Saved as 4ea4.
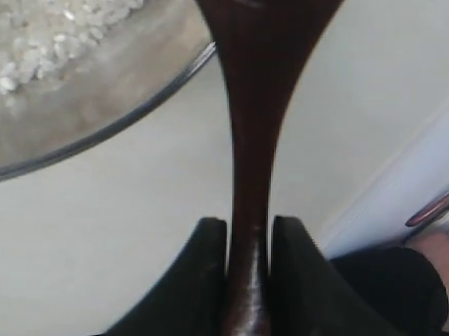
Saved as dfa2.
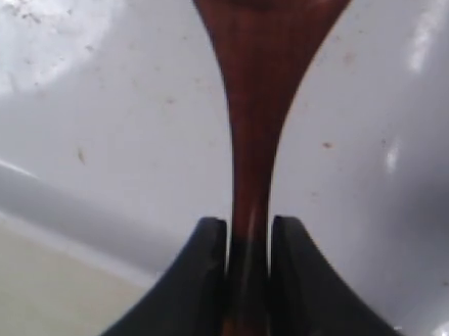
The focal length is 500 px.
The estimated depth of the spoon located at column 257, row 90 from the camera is 0.080 meters.
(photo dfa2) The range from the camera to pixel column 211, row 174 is 0.174 meters.
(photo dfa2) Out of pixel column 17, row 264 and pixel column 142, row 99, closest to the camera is pixel column 142, row 99.
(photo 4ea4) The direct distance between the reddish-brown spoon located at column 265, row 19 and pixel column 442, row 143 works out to 0.434 meters.
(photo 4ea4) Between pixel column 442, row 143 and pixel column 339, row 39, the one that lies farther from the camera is pixel column 442, row 143.
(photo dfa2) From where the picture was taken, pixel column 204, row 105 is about 0.166 meters away.
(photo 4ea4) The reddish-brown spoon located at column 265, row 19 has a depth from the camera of 0.077 meters.
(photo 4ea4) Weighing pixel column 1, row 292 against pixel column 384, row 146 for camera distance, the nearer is pixel column 1, row 292.
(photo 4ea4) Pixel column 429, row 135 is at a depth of 0.435 meters.
